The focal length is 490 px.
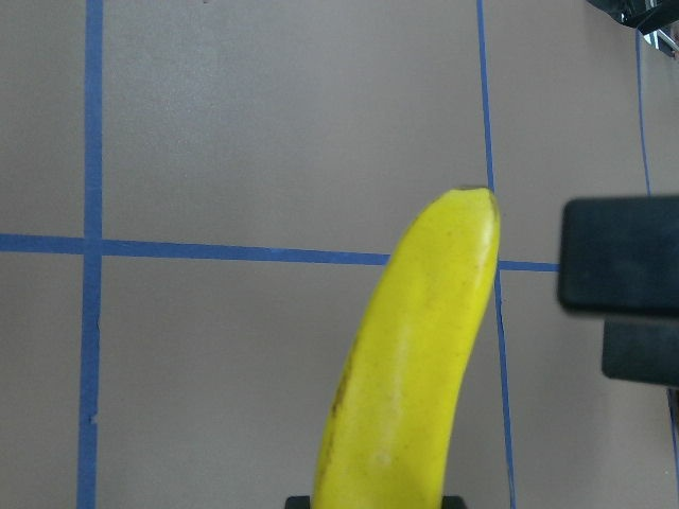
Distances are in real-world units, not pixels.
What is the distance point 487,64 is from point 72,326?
1.633 feet

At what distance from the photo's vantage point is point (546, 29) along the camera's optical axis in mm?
648

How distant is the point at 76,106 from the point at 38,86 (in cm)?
2.2

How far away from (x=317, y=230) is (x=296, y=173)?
0.161 feet

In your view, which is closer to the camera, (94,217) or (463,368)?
(463,368)

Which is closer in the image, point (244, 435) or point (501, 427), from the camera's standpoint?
point (244, 435)

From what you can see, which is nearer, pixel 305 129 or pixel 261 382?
pixel 261 382

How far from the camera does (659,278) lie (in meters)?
0.115

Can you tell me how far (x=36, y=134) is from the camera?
11.44 inches

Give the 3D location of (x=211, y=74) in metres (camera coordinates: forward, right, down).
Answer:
(0.360, -0.093, -0.133)

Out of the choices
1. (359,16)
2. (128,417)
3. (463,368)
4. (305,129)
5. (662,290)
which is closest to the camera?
(662,290)

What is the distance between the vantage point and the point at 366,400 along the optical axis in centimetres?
13.9

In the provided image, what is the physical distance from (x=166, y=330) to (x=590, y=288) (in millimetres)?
268

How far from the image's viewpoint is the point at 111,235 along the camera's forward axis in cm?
30.9

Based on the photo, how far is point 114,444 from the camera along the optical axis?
0.297m

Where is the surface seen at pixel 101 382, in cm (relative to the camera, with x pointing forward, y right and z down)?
(29.6, -14.3, 7.6)

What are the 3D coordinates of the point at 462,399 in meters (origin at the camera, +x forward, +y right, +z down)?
(0.478, 0.119, 0.139)

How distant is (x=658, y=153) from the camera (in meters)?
0.818

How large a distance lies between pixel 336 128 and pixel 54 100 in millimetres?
212

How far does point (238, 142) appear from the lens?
14.46 inches

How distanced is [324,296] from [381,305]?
0.808 feet

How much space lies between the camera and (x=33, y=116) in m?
0.291

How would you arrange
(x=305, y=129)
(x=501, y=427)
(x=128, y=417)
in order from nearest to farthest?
(x=128, y=417) < (x=305, y=129) < (x=501, y=427)
